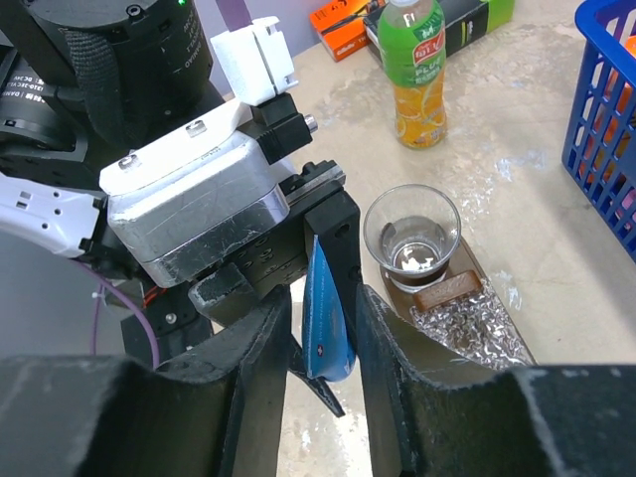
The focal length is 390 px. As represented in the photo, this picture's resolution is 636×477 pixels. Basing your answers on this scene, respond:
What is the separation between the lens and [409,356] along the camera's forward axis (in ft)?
0.26

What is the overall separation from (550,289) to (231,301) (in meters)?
0.38

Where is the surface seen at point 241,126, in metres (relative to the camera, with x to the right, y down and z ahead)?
(-0.023, -0.032, 0.105)

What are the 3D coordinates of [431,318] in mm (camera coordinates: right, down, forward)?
(93, 65, 344)

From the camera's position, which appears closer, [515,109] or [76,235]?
[76,235]

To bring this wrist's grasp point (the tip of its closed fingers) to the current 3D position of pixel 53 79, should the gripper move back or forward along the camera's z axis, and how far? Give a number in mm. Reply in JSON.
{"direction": "forward", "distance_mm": 20}

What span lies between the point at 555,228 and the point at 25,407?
0.49 m

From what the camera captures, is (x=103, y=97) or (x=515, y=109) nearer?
(x=103, y=97)

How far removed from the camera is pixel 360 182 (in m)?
0.52

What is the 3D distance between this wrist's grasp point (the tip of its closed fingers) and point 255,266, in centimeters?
3.6

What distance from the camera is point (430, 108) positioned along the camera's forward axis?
445 mm

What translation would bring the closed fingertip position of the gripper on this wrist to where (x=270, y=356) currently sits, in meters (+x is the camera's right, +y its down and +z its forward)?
(-0.012, 0.009, -0.054)

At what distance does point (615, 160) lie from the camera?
339 mm

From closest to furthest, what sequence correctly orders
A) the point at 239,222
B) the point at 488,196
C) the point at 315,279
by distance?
the point at 239,222 < the point at 315,279 < the point at 488,196

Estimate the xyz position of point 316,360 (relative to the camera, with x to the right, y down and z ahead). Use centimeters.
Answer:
(-0.4, 4.9, 16.5)

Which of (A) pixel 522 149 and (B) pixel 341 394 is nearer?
(B) pixel 341 394

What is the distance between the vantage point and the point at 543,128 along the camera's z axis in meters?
0.47

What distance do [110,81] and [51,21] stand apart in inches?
0.98

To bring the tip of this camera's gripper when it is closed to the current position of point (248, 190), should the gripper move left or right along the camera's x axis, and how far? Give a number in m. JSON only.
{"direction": "left", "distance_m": 0.019}

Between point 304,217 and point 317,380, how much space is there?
9.1 cm

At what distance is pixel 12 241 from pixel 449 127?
735mm

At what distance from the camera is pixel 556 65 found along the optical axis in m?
0.50

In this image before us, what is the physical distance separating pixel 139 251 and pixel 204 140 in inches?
1.28

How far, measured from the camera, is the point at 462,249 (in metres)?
0.42

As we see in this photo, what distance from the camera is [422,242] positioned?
428 mm

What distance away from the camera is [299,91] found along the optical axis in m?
0.61

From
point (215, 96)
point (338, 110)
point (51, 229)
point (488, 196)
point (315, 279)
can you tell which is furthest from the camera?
point (338, 110)
